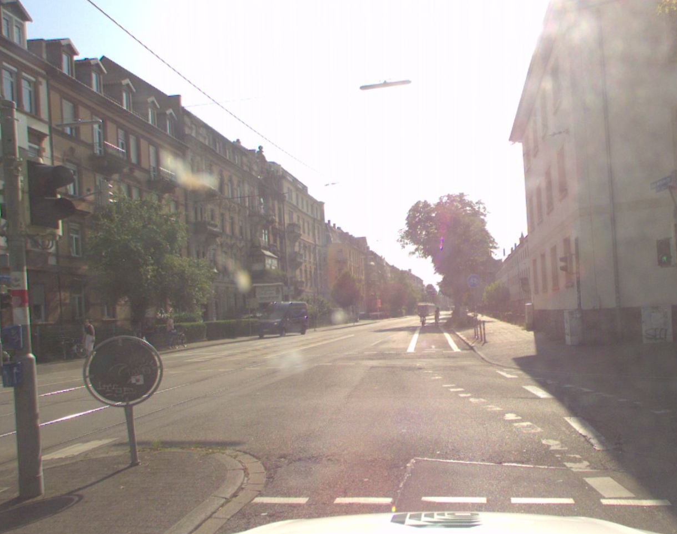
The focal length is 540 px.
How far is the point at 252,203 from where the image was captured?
63052 mm

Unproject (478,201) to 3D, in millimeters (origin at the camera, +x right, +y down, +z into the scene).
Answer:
(14935, -6786, 55541)

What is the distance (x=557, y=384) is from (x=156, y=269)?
1070 inches

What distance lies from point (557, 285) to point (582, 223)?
4.46 meters

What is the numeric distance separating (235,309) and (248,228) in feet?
32.6

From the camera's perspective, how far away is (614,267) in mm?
14762

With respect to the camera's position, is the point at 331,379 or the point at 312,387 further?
the point at 331,379

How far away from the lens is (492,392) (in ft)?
28.7

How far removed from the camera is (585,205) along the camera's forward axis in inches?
604

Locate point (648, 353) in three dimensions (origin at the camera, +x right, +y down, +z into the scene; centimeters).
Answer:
(783, 212, 1236)

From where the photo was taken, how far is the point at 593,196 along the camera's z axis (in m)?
15.2

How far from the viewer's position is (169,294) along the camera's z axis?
32923mm

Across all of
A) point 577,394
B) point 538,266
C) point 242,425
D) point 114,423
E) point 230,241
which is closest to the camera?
point 242,425

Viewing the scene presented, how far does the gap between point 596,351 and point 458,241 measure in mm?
31797

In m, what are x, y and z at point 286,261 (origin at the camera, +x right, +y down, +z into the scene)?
(-6.04, -0.57, 72.13)

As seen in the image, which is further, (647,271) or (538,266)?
(538,266)

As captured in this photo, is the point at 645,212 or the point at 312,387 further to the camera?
the point at 645,212

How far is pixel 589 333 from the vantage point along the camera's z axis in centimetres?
1502

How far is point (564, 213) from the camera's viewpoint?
692 inches

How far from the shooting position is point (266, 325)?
41325 millimetres

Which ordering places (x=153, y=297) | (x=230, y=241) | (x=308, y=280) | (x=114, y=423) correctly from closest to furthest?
(x=114, y=423) < (x=153, y=297) < (x=230, y=241) < (x=308, y=280)

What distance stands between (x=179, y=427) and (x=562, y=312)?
1502 cm

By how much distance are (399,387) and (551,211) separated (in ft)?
42.6
